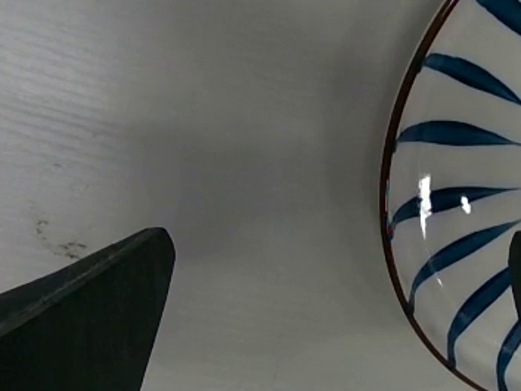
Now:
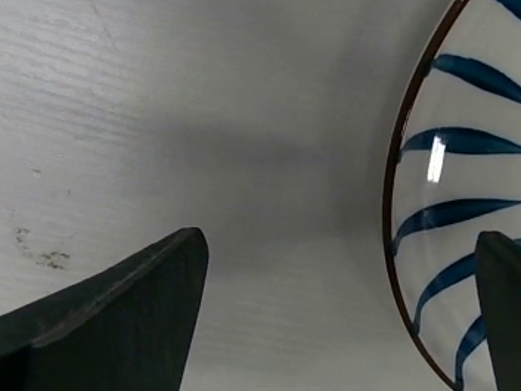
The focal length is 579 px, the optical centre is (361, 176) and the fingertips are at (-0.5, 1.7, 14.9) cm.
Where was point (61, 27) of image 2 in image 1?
[83, 30]
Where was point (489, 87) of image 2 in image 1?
[475, 84]
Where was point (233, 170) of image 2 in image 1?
[237, 161]
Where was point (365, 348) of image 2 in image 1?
[363, 330]
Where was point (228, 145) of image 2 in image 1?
[232, 138]
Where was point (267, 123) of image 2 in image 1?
[270, 116]
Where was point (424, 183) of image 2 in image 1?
[417, 172]
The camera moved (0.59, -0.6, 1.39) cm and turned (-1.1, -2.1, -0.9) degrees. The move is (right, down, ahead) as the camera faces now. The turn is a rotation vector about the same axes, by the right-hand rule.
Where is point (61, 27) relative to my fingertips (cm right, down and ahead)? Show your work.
In image 1: (83, 30)
Lens distortion: small
Corrected for the turn = (83, 30) rotated by (1.1, 2.1, 0.9) degrees = (110, 17)
Disparity in x = 110 - 61 = 49 px
Pixels from centre = 110 - 361 = -251 px
Depth = (focal length * move right - pixels from centre * move ahead) / disparity = (579 * 0.59 - (-251) * 1.39) / 49 = (341.61 - (-348.89)) / 49 = 690.5 / 49 = 14.1 cm
Right of the camera = (x - centre x) * depth / focal length = (61 - 361) * 14.1 / 579 = -7.3 cm
Down from the camera = (y - centre y) * depth / focal length = (27 - 176) * 14.1 / 579 = -3.6 cm
Offset = (right, down, depth) - fingertips = (-7.3, -3.6, 14.1) - (-0.5, 1.7, 14.9) = (-6.8, -5.3, -0.8) cm
Between the fingers? no
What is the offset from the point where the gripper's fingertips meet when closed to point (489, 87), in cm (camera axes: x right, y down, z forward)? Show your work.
In image 1: (475, 84)
Lens distortion: small
Corrected for the turn = (475, 84) rotated by (1.1, 2.1, 0.9) degrees = (499, 74)
Disparity in y = 74 - 87 = -13 px
Pixels from centre = 74 - 176 = -102 px
Depth = (focal length * move down - pixels from centre * move ahead) / disparity = (579 * (-0.6) - (-102) * 1.39) / (-13) = (-347.4 - (-141.78)) / (-13) = -205.62 / (-13) = 15.8 cm
Right of the camera = (x - centre x) * depth / focal length = (489 - 361) * 15.8 / 579 = 3.5 cm
Down from the camera = (y - centre y) * depth / focal length = (87 - 176) * 15.8 / 579 = -2.4 cm
Offset = (right, down, depth) - fingertips = (3.5, -2.4, 15.8) - (-0.5, 1.7, 14.9) = (4.0, -4.1, 0.9) cm
Between the fingers? no
